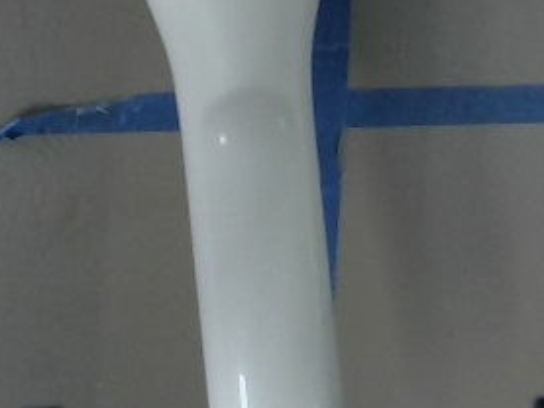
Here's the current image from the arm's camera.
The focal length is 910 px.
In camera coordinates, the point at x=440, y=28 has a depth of 21cm.
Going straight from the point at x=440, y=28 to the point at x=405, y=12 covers 1cm.
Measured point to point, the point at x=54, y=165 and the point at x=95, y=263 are 3cm apart.
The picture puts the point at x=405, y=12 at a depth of 21cm.
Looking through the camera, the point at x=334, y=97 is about 21cm away.
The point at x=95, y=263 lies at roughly 23cm from the camera.
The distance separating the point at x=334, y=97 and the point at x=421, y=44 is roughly 2cm.
